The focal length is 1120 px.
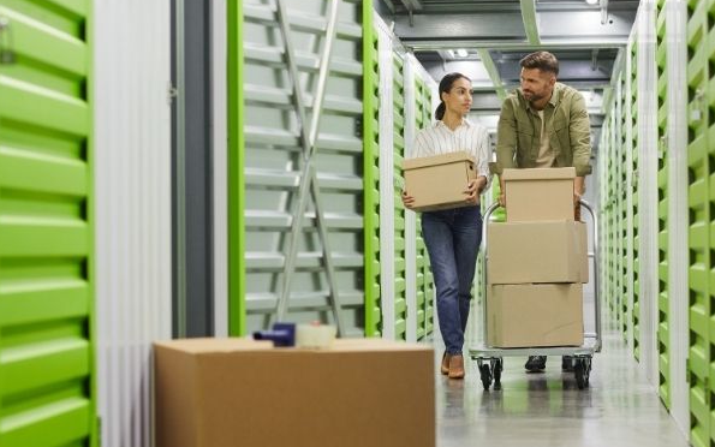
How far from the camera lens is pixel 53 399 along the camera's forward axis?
8.10 feet

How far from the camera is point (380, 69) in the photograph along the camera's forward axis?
772 centimetres

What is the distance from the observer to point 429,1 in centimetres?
915

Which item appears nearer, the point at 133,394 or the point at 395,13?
the point at 133,394

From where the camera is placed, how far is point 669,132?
176 inches

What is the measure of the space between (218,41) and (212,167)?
40 cm

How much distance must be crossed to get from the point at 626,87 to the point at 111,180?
18.8 feet

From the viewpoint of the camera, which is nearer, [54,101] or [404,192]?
[54,101]

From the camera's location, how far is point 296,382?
2.74 meters

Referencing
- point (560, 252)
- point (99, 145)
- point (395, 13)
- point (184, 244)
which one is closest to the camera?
point (99, 145)

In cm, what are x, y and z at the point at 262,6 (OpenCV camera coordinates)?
(-32, -74, 383)

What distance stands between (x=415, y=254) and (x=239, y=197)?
5.64m

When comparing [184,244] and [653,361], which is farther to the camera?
[653,361]

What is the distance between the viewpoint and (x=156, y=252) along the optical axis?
304 centimetres

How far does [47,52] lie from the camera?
2430 millimetres

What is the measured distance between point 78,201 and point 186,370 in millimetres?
493

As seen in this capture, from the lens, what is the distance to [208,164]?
11.7ft

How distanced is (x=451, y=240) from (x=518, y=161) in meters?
0.58

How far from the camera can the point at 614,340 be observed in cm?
885

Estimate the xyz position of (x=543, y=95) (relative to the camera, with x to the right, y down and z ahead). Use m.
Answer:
(0.97, -0.67, 5.93)

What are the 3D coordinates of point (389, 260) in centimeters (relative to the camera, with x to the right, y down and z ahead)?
(23, 26, 789)

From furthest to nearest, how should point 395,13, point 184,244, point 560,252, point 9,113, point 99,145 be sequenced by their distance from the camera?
1. point 395,13
2. point 560,252
3. point 184,244
4. point 99,145
5. point 9,113

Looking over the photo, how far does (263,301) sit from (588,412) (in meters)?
1.76
